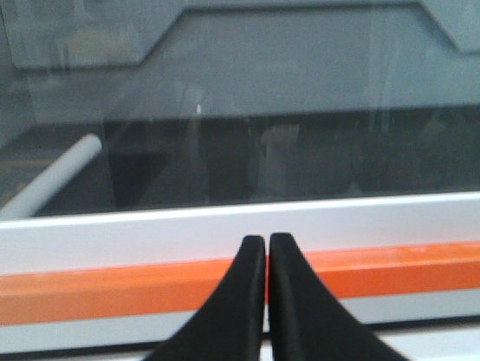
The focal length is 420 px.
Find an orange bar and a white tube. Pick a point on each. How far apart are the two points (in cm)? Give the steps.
Orange bar: pixel (414, 269), depth ≈ 28.5 cm
White tube: pixel (23, 205), depth ≈ 51.1 cm
Gap across the image ≈ 38.7 cm
Depth gap = 51.1 - 28.5 = 22.6 cm
Straight-line distance = sqrt(gap across the image^2 + depth gap^2) = sqrt(38.7^2 + 22.6^2) = 44.8 cm
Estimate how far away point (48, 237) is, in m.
0.28
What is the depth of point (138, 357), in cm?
30.3
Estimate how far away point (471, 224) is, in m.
0.30
